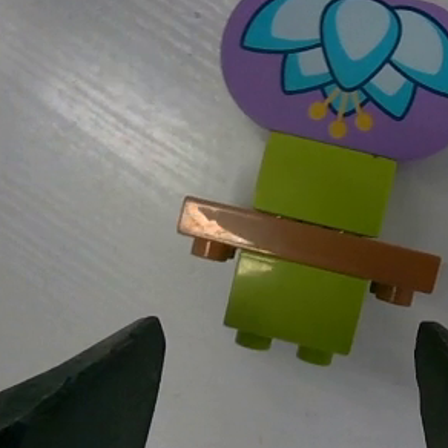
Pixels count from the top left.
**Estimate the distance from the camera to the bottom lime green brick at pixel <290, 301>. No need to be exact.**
Approximately 0.14 m.

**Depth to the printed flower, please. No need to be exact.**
Approximately 0.14 m.

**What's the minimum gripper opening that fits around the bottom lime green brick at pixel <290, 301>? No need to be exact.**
Approximately 0.02 m.

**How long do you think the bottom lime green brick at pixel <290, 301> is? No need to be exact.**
Approximately 0.03 m.

